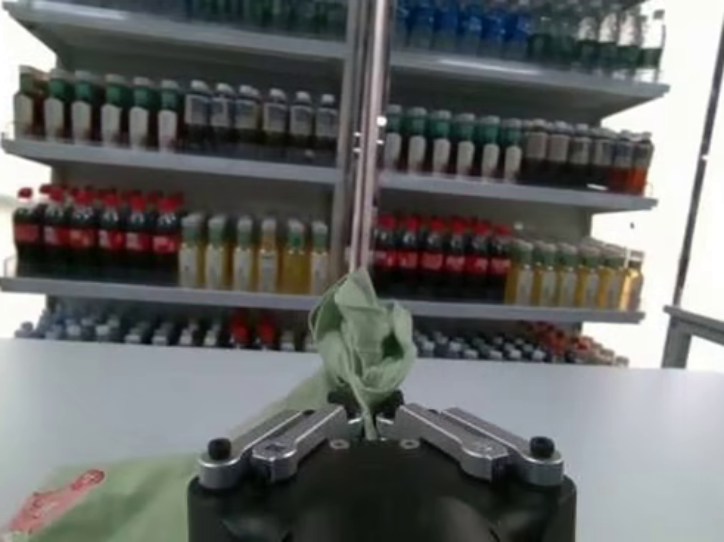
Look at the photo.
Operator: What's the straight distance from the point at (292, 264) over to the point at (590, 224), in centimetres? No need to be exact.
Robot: 118 centimetres.
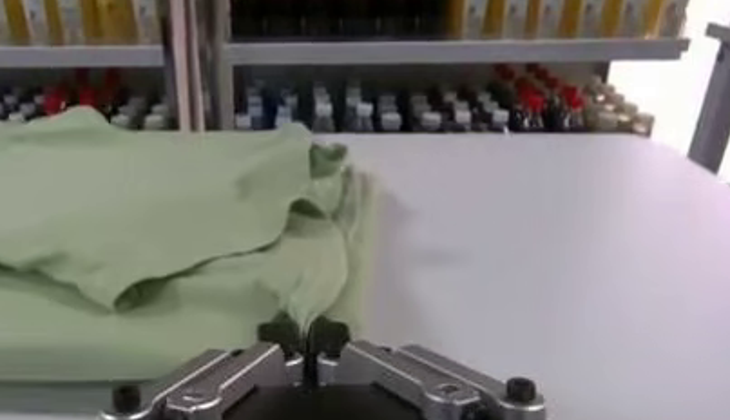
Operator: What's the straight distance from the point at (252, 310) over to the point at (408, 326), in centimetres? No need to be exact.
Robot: 7 centimetres.
